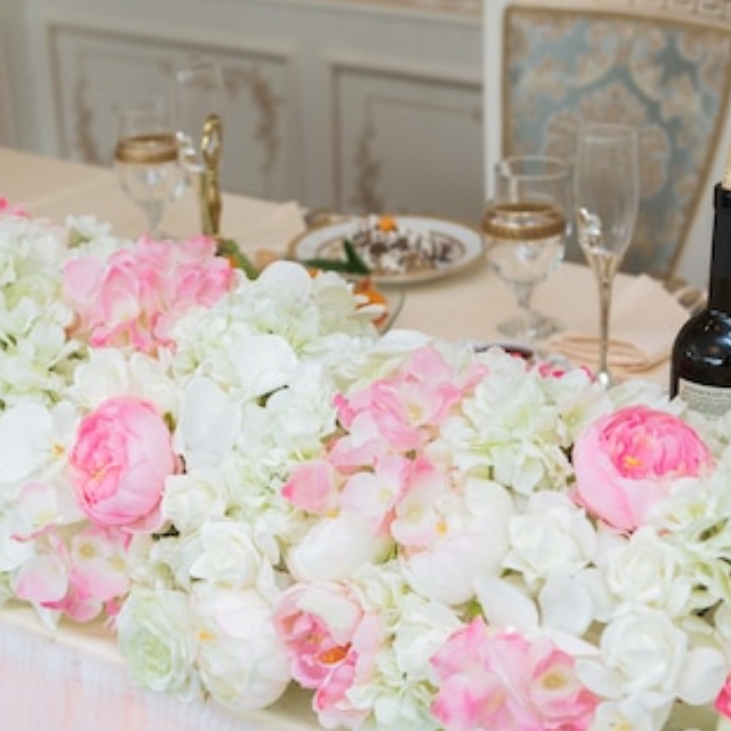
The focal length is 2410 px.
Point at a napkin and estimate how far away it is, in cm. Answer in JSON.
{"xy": [631, 330], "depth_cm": 226.4}
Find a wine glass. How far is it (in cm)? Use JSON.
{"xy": [605, 210], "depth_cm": 206.0}
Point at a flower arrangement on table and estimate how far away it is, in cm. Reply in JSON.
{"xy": [356, 522], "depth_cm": 162.3}
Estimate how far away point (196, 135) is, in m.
2.391
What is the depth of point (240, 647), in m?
1.646
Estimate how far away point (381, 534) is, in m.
1.628
